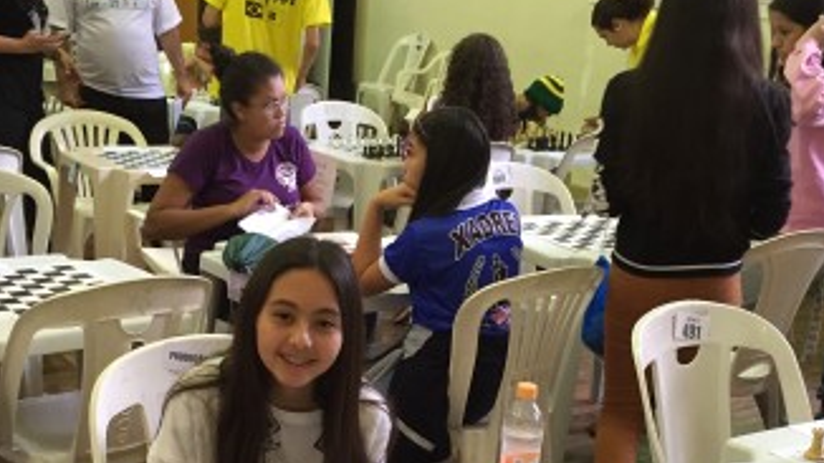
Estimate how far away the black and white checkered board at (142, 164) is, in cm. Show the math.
Endpoints: (96, 154), (177, 154)
True span ~ 29.8 cm
Span in the image = 177 - 96 = 81 px
Focal length ~ 1270 px
Depth = focal length * true span / span in the image = 1270 * 29.8 / 81 = 467.2 cm
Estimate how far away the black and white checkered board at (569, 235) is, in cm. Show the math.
Endpoints: (522, 232), (616, 232)
True span ~ 29.7 cm
Span in the image = 616 - 522 = 94 px
Depth = focal length * true span / span in the image = 1270 * 29.7 / 94 = 401.3 cm
